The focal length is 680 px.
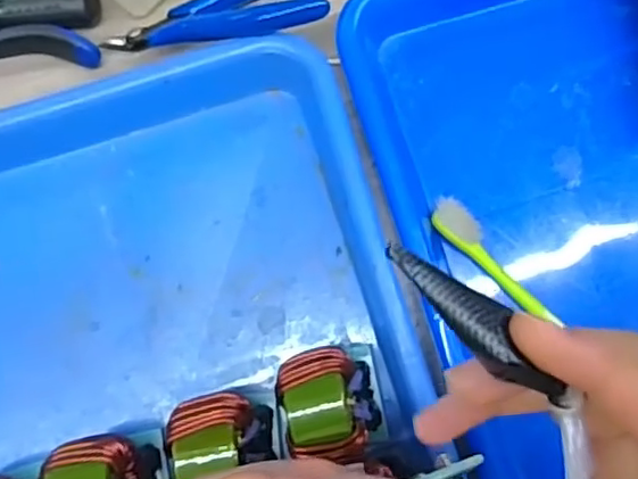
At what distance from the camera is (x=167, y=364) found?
13.33 inches

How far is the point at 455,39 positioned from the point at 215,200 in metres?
0.15

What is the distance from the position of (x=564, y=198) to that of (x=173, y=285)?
0.20m

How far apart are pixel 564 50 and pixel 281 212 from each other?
170 millimetres

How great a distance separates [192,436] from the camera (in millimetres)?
288

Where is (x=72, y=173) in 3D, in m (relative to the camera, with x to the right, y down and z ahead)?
(-0.116, -0.032, 0.358)

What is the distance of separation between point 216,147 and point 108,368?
0.12 meters

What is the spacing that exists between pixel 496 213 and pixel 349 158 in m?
0.08

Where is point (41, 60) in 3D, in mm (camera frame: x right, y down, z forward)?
(-139, -92, 383)

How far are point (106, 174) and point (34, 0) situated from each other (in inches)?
3.65

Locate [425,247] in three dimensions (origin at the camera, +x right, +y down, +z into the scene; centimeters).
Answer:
(5.1, 0.4, 31.0)

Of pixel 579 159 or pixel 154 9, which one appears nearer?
pixel 579 159

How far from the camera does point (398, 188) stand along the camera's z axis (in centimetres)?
31.7

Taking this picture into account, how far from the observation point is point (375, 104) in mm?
324

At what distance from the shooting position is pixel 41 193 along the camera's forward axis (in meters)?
0.36

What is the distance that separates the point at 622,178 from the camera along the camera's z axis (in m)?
0.33

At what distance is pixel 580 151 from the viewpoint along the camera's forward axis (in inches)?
13.07

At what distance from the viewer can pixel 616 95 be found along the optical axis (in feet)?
1.10

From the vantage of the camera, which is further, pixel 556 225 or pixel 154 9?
pixel 154 9

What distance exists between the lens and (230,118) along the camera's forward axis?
13.90 inches
